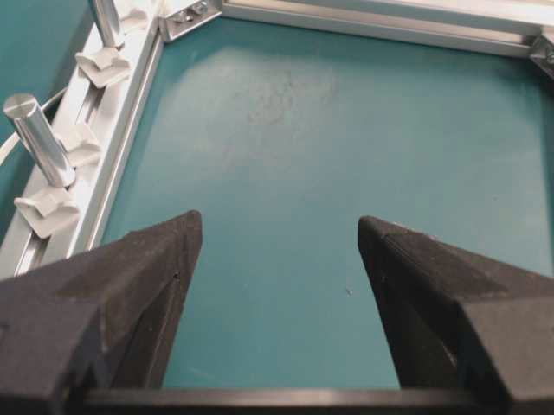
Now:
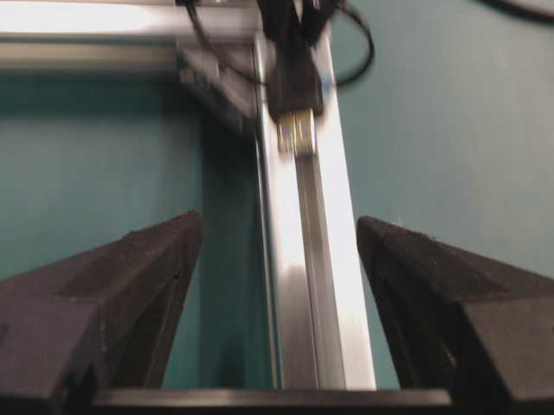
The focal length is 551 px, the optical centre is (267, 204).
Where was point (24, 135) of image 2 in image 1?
[420, 77]
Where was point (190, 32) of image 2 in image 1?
out of view
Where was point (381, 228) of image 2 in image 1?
on the gripper
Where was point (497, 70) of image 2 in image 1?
out of view
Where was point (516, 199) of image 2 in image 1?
out of view
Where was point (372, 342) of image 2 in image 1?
out of view
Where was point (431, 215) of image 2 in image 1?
out of view
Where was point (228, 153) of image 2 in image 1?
out of view
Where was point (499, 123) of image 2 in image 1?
out of view
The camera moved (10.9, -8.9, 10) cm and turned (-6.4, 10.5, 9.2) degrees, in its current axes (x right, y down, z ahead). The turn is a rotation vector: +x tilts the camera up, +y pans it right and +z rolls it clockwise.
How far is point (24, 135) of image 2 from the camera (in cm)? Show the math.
Match in image 1: (420, 77)
Lens distortion: small
Corrected for the turn = (420, 77) rotated by (6.4, -10.5, -9.2) degrees = (292, 0)
Disparity in x = 292 - 24 = 268 px
Pixels from centre = 292 - 267 = 25 px
Depth = (focal length * move right - pixels from centre * move ahead) / disparity = (551 * 10.9 - 25 * 10) / 268 = (6005.9 - 250) / 268 = 5755.9 / 268 = 21.5 cm
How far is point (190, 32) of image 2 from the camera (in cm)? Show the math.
Match in image 1: out of view, so can't triangulate
Depth by eye ~ 20.5 cm
